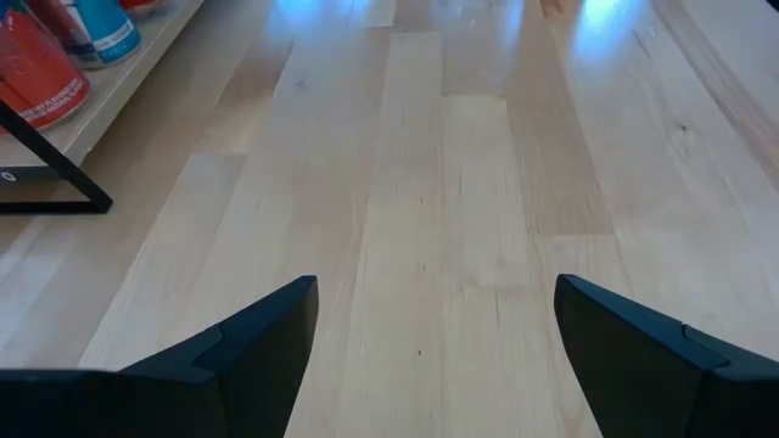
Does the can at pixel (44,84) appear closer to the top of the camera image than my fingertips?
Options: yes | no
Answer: yes
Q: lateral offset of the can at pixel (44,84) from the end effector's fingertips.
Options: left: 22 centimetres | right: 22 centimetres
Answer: left: 22 centimetres
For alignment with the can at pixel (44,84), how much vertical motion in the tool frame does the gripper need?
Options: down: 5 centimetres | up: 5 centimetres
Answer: up: 5 centimetres
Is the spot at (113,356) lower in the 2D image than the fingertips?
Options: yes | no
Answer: yes
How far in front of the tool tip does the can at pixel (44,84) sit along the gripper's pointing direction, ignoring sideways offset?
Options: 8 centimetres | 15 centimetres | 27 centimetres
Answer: 15 centimetres
